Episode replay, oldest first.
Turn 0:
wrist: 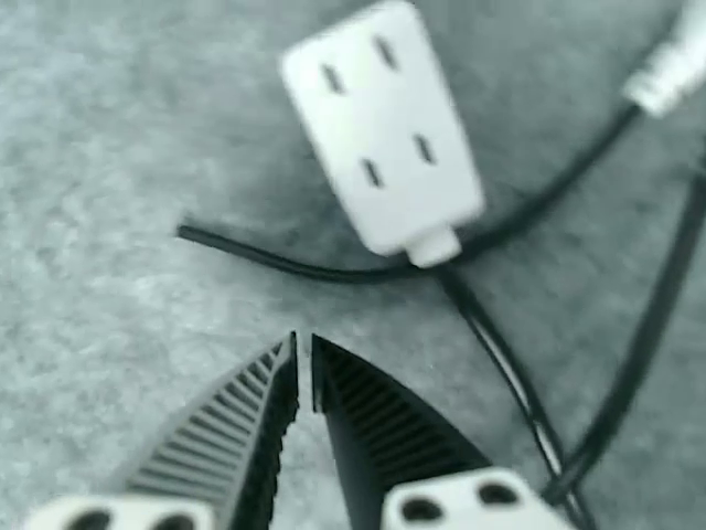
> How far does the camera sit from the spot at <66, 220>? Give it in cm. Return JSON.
{"answer_cm": 13.7}
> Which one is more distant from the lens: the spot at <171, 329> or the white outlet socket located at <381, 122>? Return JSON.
{"answer": "spot at <171, 329>"}
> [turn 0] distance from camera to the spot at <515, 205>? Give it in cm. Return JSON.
{"answer_cm": 12.7}
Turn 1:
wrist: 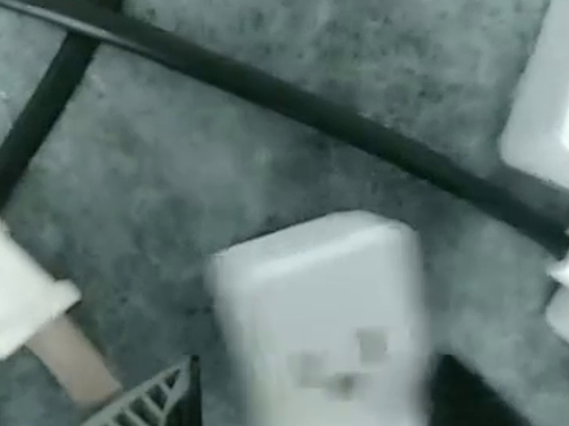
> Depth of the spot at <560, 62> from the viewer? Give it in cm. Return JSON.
{"answer_cm": 12.7}
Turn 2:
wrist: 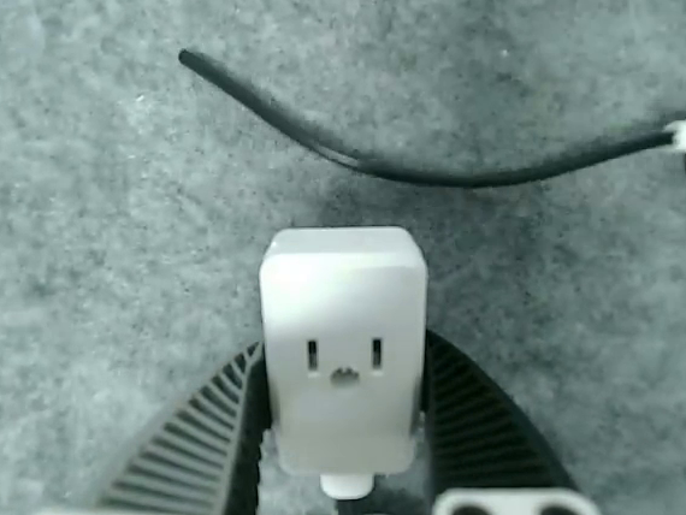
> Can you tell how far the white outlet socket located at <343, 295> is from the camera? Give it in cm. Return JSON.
{"answer_cm": 10.3}
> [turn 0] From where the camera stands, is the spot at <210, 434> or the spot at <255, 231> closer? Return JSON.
{"answer": "spot at <210, 434>"}
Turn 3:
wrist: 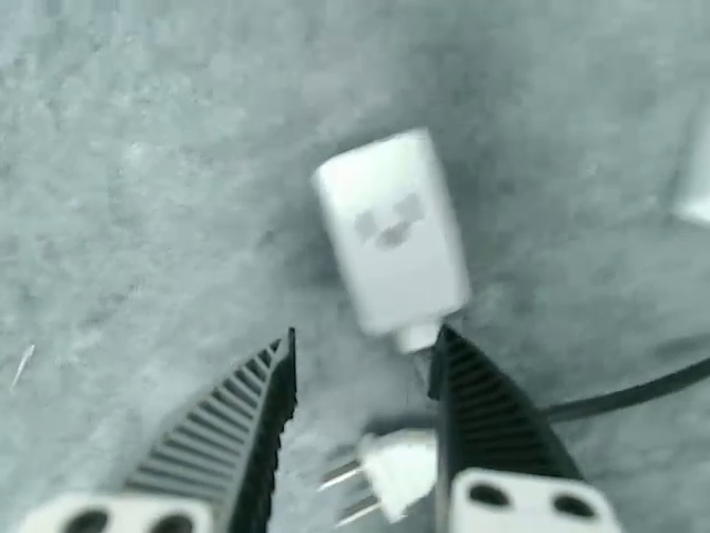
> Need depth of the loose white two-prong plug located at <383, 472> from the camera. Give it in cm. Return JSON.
{"answer_cm": 14.8}
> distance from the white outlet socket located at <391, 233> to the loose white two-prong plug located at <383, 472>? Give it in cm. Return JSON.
{"answer_cm": 7.1}
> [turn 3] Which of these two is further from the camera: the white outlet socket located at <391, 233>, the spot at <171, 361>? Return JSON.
{"answer": "spot at <171, 361>"}
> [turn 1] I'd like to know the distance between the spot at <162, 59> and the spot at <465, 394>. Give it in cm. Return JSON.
{"answer_cm": 7.3}
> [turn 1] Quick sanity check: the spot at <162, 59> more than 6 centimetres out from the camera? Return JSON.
{"answer": true}
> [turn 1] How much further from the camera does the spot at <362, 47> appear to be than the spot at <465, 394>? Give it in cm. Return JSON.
{"answer_cm": 2.3}
